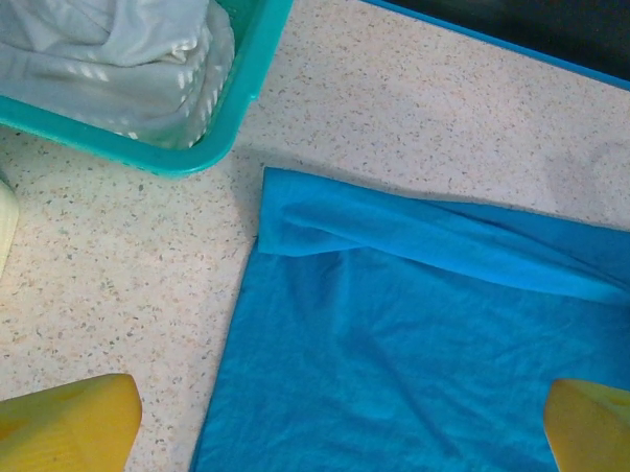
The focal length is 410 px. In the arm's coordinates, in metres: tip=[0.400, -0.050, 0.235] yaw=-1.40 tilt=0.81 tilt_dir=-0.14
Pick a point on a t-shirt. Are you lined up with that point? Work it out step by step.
T-shirt: at (439, 345)
Going straight down, the gripper lands at: (250, 380)
Error right in the image ≈ 0.153 m
Error up in the image ≈ 0.028 m
Image right, in the arm's axes = (cos(yaw), sin(yaw)) = (cos(-1.40), sin(-1.40)) = (0.170, -0.985)
Image up, in the arm's axes = (-sin(yaw), cos(yaw)) = (0.985, 0.170)
Move = error right · image right + error up · image up = 0.153 · (0.170, -0.985) + 0.028 · (0.985, 0.170) = (0.054, -0.146) m
Goal = tip + move = (0.400, -0.050) + (0.054, -0.146) = (0.454, -0.196) m
Length of the move = √(0.054² + (-0.146)²) = 0.156 m
Lined up (within 0.02 m)? 0.156 ≥ 0.02, so no
